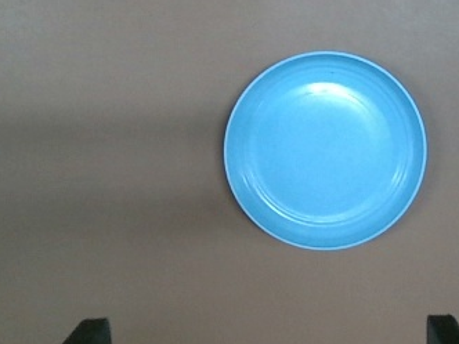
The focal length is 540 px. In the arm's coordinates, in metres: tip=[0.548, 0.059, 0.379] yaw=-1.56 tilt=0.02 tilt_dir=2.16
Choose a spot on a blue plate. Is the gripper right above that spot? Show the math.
Blue plate: pixel (325, 133)
Going straight down, the gripper lands at: (298, 141)
Gap right in the picture ≈ 0.027 m
Gap up in the picture ≈ 0.008 m
Picture right, in the arm's axes = (cos(yaw), sin(yaw)) = (cos(-1.56), sin(-1.56)) = (0.011, -1.000)
Picture up, in the arm's axes = (-sin(yaw), cos(yaw)) = (1.000, 0.011)
Move = gap right × picture right + gap up × picture up = 0.027 × (0.011, -1.000) + 0.008 × (1.000, 0.011) = (0.008, -0.027) m
New position = tip + move = (0.548, 0.059) + (0.008, -0.027) = (0.556, 0.032) m
Length of the move = √(0.008² + (-0.027)²) = 0.028 m
Lined up (within 0.02 m)? 0.028 ≥ 0.02, so no
